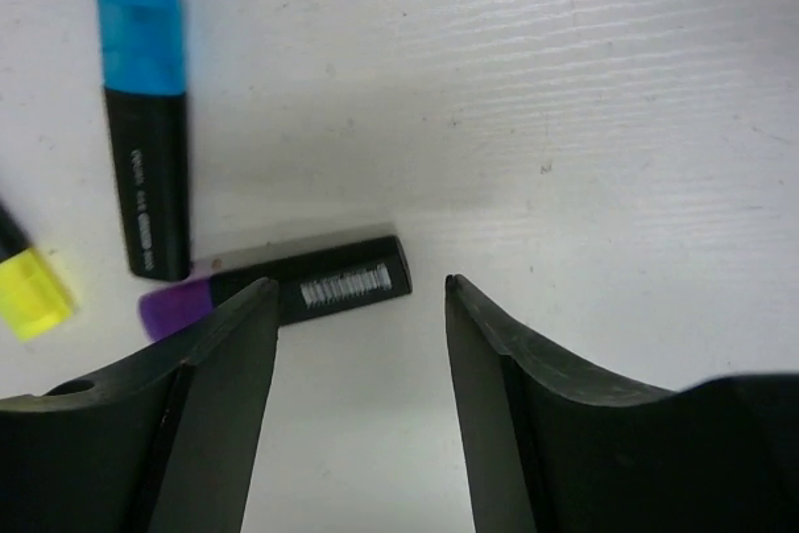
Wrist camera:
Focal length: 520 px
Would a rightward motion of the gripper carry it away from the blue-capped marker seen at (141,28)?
yes
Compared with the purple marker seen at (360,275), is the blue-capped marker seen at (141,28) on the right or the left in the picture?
left
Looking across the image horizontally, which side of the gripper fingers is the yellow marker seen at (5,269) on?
left
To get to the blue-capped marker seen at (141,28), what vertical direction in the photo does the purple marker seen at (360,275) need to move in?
up
